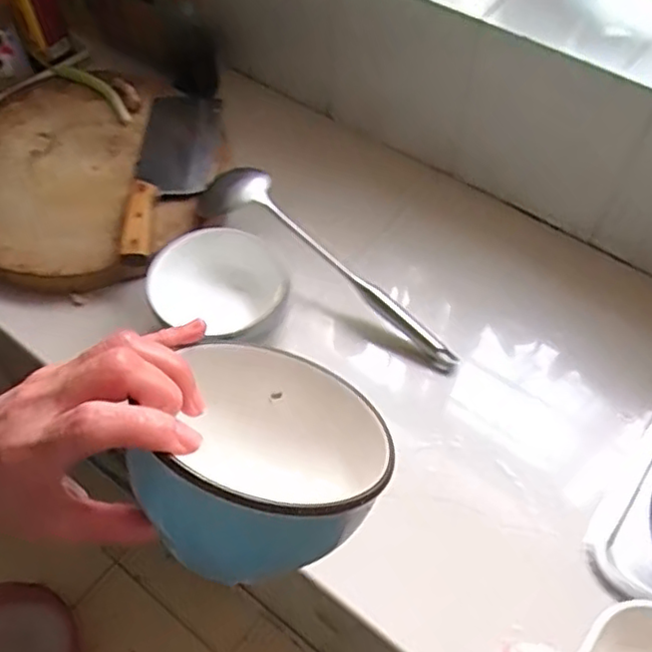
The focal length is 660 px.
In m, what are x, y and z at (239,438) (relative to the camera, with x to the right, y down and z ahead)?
(-0.045, 0.059, 0.347)

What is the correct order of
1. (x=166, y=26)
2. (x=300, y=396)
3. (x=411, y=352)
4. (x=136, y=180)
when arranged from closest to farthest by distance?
(x=300, y=396)
(x=411, y=352)
(x=136, y=180)
(x=166, y=26)

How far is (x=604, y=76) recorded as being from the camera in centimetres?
67.7

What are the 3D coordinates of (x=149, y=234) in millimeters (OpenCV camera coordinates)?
(-202, -104, 751)

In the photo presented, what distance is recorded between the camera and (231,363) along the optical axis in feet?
1.103

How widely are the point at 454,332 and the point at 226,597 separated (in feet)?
2.553

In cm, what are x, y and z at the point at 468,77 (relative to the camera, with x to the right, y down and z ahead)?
(17.1, -30.0, 79.2)

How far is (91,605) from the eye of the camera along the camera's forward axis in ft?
4.285

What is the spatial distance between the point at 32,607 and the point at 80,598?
95mm

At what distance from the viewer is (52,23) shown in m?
0.963

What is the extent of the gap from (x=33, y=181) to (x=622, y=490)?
0.761 meters

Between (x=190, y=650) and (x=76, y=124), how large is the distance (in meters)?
0.984

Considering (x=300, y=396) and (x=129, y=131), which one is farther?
(x=129, y=131)

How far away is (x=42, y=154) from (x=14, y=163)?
0.121 ft

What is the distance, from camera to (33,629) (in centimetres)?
122.9

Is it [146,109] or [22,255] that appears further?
[146,109]

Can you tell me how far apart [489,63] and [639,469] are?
47.4cm

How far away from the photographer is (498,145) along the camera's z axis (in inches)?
32.24

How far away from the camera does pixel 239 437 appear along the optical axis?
346mm

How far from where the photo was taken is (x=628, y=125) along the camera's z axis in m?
0.695

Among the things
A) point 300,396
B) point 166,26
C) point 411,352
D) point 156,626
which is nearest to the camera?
point 300,396

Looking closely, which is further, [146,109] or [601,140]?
[146,109]

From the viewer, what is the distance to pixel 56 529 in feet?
0.952
